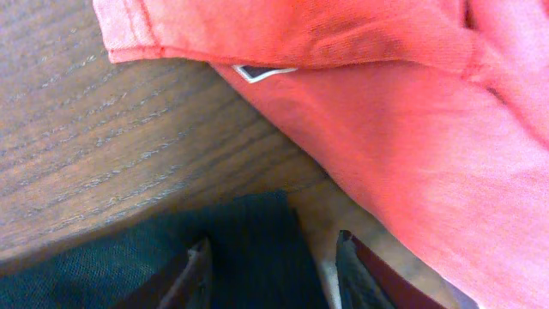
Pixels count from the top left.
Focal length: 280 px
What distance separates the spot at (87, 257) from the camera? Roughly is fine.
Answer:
10 cm.
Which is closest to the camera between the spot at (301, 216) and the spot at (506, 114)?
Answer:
The spot at (506, 114).
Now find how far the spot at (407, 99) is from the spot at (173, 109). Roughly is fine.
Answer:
8 cm.
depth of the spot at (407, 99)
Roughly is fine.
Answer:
9 cm.
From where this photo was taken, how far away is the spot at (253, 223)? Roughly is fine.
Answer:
10 cm.
